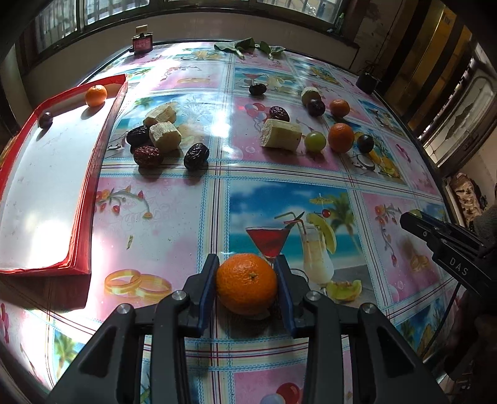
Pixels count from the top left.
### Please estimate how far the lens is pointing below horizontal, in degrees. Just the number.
58

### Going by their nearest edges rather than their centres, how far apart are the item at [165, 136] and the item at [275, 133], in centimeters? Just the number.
8

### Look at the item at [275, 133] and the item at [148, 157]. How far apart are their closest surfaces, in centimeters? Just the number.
10

